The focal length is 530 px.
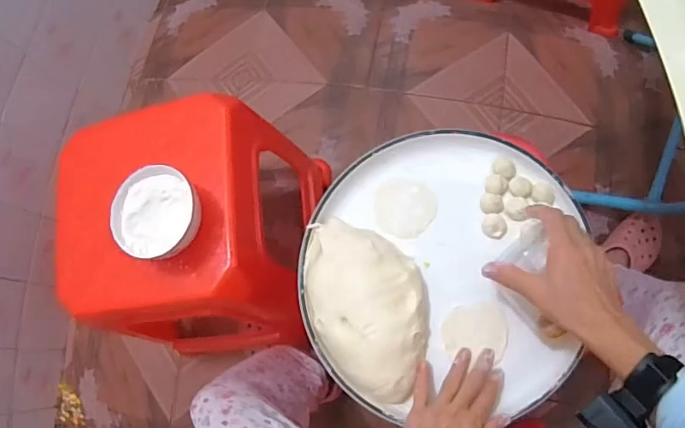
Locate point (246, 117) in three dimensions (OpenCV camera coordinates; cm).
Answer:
(-13.6, -14.2, 74.3)

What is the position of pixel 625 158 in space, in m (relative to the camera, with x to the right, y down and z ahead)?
(0.638, -0.152, 1.080)

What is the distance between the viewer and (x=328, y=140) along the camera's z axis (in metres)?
1.163

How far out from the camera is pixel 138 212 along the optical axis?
60.7 centimetres

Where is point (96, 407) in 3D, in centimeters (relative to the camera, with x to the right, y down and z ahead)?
(-60.2, 44.3, 111.5)

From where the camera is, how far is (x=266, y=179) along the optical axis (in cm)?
118.4

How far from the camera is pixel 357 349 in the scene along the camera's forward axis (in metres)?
0.526

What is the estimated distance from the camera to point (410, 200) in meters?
0.600

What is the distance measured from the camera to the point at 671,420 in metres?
0.330

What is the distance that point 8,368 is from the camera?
94.5 cm

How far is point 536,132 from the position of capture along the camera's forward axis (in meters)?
1.113

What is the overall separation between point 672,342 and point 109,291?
0.697 m

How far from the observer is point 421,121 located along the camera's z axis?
1.155 m
